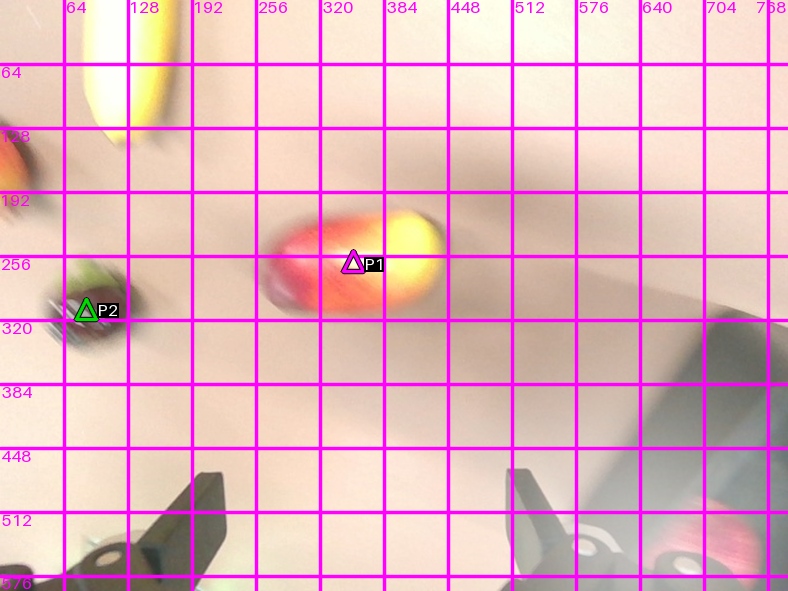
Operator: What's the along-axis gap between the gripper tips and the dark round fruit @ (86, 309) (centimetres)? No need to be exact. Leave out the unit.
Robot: 20
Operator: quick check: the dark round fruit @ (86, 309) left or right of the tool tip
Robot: left
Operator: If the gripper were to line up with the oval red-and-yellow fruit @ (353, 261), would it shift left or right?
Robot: left
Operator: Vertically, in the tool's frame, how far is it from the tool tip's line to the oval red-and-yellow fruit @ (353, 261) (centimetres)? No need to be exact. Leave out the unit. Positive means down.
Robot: -7
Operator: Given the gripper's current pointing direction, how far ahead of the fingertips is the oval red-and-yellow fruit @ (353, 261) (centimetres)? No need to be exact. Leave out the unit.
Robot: 13
